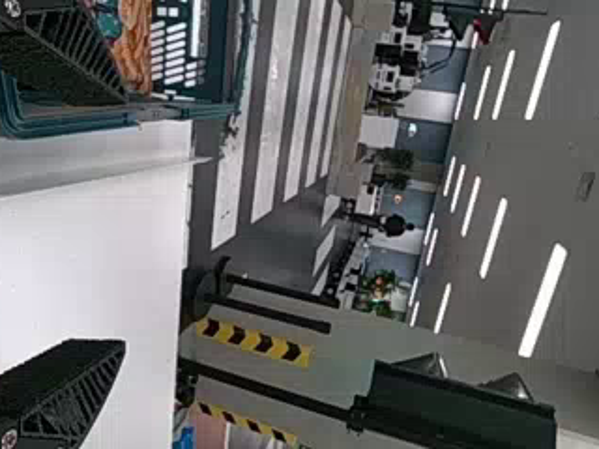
Along the camera's viewing axis, the spot at pixel (586, 116) is 4.03 meters out.
Along the camera's viewing axis, the spot at pixel (131, 137) is 0.52 meters out.
Along the camera's viewing axis, the spot at pixel (560, 420) is 2.34 meters out.
Along the camera's viewing axis, the spot at pixel (517, 55) is 7.43 meters out.
Along the camera's viewing axis, the spot at pixel (556, 40) is 5.42 meters out.
Along the camera's viewing axis, the spot at pixel (564, 375) is 2.80 meters out.
Along the camera's viewing axis, the spot at pixel (291, 300) is 3.40 meters out.
